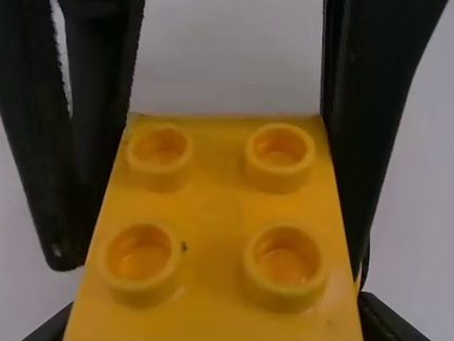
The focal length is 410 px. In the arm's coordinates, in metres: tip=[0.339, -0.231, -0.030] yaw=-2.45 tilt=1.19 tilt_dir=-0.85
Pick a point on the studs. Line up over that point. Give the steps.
Studs: pixel (285, 261)
Going straight down, the gripper lands at: (221, 319)
Error right in the picture ~ 0.012 m
Error up in the picture ~ -0.006 m (as if seen from straight overhead; perspective puts the point's pixel above the landing spot)
Picture right, in the arm's axes = (cos(yaw), sin(yaw)) = (cos(-2.45), sin(-2.45)) = (-0.770, -0.638)
Picture up, in the arm's axes = (-sin(yaw), cos(yaw)) = (0.638, -0.770)
Move = error right * picture right + error up * picture up = 0.012 * (-0.770, -0.638) + (-0.006) * (0.638, -0.770) = (-0.013, -0.003) m
New position = tip + move = (0.339, -0.231) + (-0.013, -0.003) = (0.326, -0.234) m
Length of the move = sqrt((-0.013)**2 + (-0.003)**2) = 0.013 m
Lined up before the move (within 0.02 m)? 0.013 < 0.02, so yes
